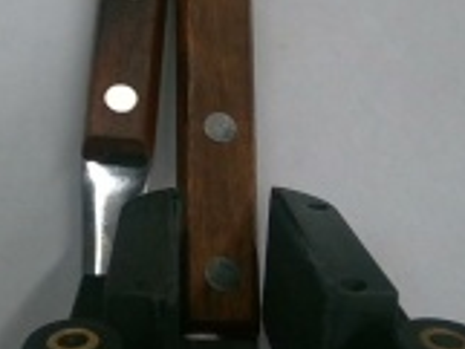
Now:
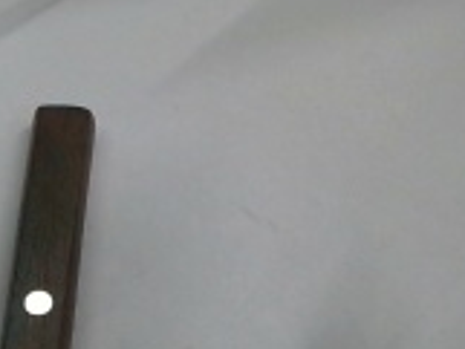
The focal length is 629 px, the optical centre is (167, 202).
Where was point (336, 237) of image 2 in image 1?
out of view
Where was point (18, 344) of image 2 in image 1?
[114, 23]
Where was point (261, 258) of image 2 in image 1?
out of view
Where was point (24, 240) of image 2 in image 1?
out of view
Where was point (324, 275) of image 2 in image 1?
out of view
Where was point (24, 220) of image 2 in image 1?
out of view
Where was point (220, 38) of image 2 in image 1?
out of view
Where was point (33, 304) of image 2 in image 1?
out of view
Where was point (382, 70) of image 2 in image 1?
out of view
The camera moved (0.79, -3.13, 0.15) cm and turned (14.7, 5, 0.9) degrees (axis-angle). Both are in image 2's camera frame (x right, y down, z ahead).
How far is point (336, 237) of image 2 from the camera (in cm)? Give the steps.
Match in image 1: out of view, so can't triangulate
Estimated depth: about 16.6 cm
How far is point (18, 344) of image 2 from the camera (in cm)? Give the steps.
Match in image 1: (114, 23)
Lens distortion: small
Without the rotation = (114, 23) rotated by (-14.7, -5, -0.9) degrees = (59, 189)
Shift in y = 189 - 344 = -155 px
Pixels from centre = 189 - 202 = -13 px
Depth = (focal length * move down - pixels from centre * move ahead) / shift = (629 * (-3.13) - (-13) * 0.15) / (-155) = (-1968.77 - (-1.95)) / (-155) = -1966.82 / (-155) = 12.7 cm
